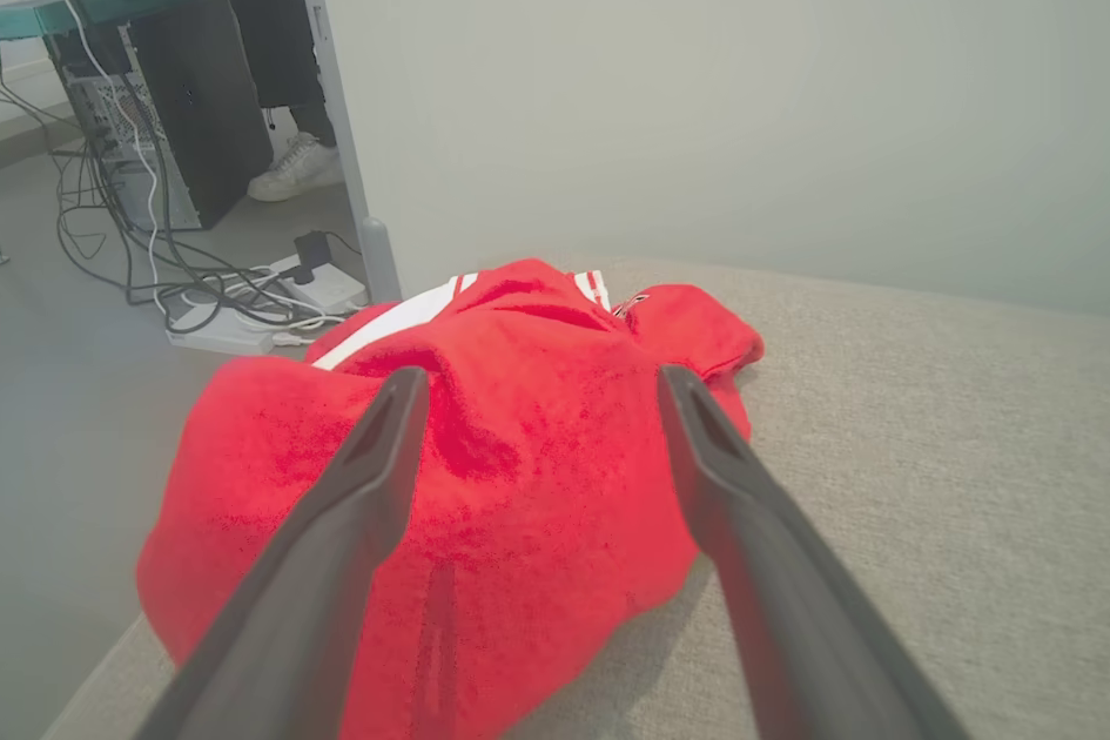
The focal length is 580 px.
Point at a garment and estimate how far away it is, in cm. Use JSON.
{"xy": [547, 547], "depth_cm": 13.6}
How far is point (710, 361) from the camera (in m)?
0.26
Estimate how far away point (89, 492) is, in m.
0.71
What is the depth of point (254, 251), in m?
1.22
